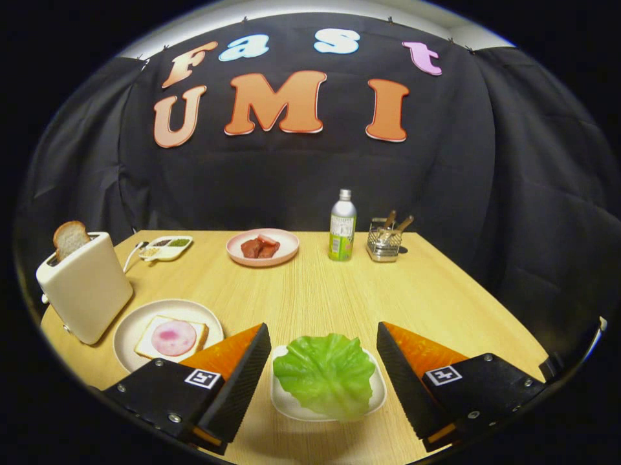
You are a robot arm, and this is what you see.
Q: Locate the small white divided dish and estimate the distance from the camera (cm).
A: 165,248, 52 cm
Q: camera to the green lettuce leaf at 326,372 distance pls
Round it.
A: About 19 cm
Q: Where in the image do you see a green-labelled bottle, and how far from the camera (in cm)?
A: 343,227, 50 cm
